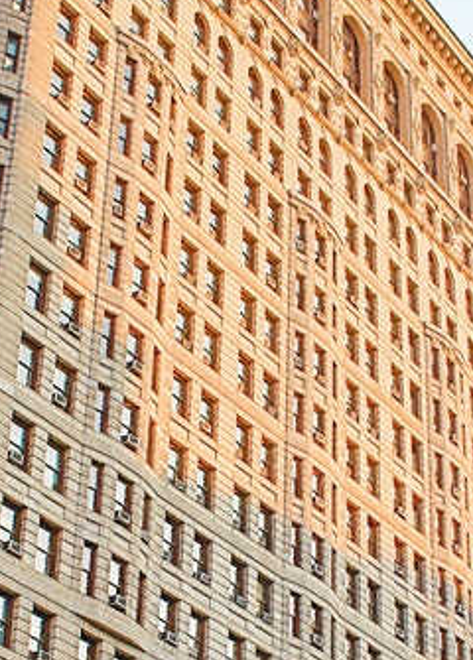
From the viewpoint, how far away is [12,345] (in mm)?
61377

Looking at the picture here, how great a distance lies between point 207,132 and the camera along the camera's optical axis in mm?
79410

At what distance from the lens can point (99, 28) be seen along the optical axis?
73505 mm

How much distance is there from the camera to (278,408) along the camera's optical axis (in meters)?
78.0

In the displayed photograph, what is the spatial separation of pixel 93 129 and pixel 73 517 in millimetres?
17755

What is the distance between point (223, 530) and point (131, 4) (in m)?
24.4

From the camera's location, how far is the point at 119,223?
6958cm

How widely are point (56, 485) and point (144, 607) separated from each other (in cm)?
615

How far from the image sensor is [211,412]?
72890 millimetres

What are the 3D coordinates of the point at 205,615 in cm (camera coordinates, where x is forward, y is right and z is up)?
(6776, -123, -1156)

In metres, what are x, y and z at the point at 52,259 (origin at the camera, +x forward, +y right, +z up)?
(65.10, -7.13, 2.75)

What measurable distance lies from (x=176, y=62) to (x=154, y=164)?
24.2 ft

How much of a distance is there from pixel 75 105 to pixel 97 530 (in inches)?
725

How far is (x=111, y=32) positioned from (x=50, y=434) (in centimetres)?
2109

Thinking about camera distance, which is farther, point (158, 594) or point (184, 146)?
point (184, 146)

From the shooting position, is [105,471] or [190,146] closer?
[105,471]

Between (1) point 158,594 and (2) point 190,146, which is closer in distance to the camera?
(1) point 158,594

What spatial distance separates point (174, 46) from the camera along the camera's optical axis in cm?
7897

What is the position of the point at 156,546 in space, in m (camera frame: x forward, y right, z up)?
(65.39, -3.11, -8.45)

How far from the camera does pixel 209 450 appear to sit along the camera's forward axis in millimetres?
71515

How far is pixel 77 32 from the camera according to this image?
236 ft
